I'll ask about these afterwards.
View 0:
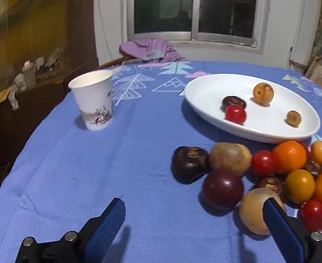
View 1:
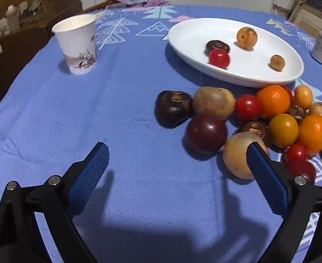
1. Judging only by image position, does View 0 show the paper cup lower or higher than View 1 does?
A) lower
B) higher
A
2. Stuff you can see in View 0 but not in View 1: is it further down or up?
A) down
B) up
B
